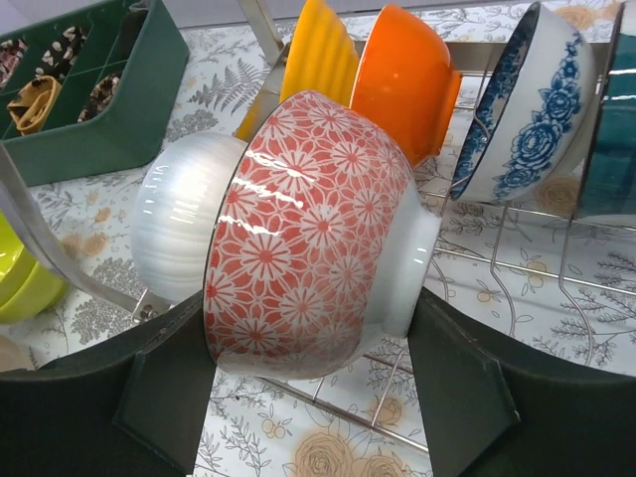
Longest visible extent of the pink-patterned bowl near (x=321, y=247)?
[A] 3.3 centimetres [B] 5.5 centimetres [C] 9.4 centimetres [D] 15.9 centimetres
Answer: C
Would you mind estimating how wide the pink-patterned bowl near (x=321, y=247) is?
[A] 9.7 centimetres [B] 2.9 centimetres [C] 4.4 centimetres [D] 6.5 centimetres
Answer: D
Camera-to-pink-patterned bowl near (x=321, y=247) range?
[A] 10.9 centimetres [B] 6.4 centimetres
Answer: A
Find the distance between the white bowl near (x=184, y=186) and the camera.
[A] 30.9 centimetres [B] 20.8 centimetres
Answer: B
